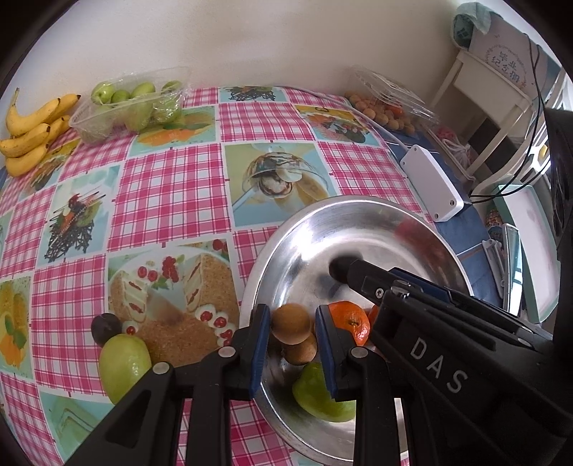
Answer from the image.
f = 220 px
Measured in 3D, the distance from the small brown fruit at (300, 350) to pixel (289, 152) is 217 millimetres.
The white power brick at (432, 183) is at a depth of 252 millimetres.
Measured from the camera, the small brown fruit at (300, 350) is 135 millimetres away.
